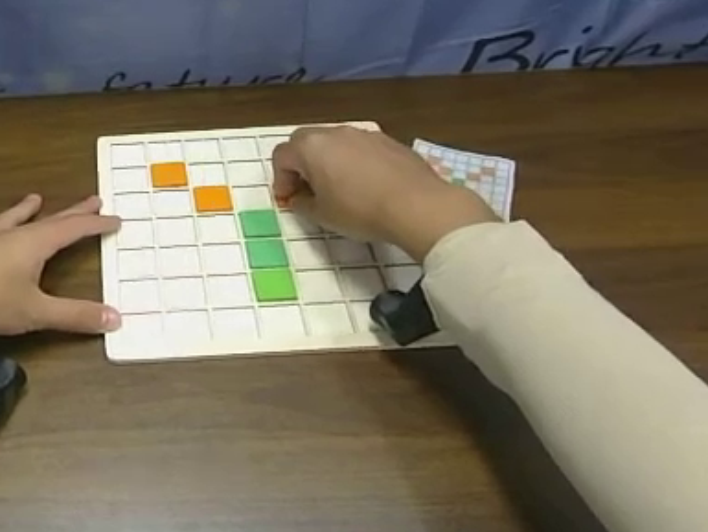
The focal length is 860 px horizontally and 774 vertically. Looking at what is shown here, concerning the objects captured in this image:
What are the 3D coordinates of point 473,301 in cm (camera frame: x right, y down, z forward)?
(5.6, 1.8, 46.9)

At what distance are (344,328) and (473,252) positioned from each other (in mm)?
133

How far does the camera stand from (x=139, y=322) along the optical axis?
548mm

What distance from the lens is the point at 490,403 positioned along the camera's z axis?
56.1 centimetres

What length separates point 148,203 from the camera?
0.613 m

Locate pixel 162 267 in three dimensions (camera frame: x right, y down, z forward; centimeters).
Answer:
(-12.6, 0.4, 57.9)

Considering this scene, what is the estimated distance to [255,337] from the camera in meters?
0.557

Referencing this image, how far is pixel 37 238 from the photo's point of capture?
51.5cm

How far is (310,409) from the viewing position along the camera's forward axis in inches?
20.91

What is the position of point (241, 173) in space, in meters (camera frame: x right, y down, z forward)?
(-0.080, -0.074, 0.644)

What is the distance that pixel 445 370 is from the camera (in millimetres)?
570

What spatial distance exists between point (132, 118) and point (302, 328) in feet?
0.825

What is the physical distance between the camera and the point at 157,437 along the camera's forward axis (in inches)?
19.57

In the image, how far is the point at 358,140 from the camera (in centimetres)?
55.0
